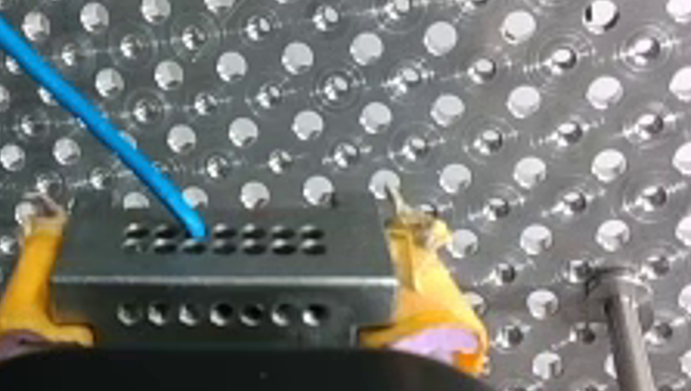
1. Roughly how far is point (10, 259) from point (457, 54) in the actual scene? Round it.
Around 6 inches.
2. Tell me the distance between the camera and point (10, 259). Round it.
Around 12 inches.
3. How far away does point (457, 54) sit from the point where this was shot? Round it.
Around 10 inches.
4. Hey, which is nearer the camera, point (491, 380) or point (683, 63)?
Point (683, 63).
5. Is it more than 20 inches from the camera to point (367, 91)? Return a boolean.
False
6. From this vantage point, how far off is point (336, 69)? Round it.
Around 11 inches.
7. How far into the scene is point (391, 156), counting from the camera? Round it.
Around 11 inches.
